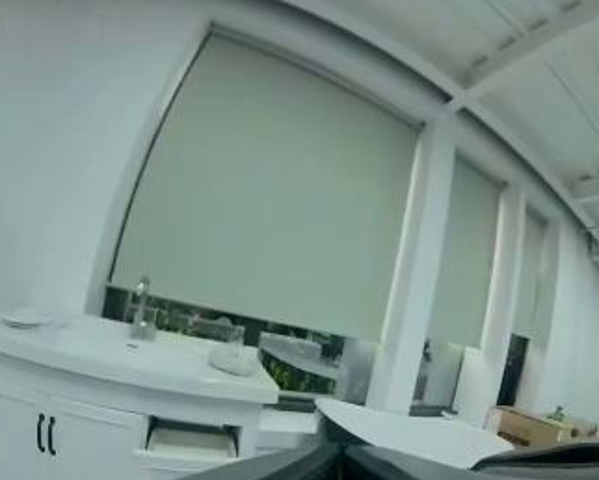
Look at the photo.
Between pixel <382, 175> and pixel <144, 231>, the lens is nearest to pixel <144, 231>.
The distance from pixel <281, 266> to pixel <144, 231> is 0.7 meters.
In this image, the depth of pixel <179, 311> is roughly 1.9 meters.
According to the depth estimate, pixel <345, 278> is 1.6 meters from the camera.
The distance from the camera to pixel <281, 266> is 1.5 meters.
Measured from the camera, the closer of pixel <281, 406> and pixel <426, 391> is pixel <281, 406>.
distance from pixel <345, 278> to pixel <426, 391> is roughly 1.3 meters
